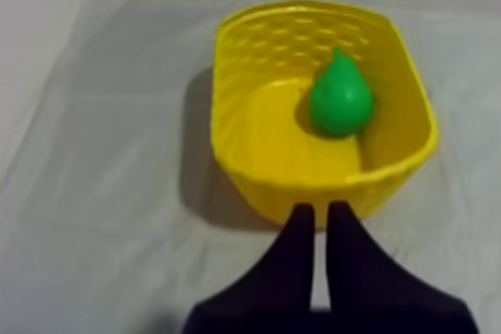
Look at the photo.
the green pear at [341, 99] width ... 7 centimeters
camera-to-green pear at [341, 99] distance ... 45 centimeters
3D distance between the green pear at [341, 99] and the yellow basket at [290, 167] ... 9 centimeters
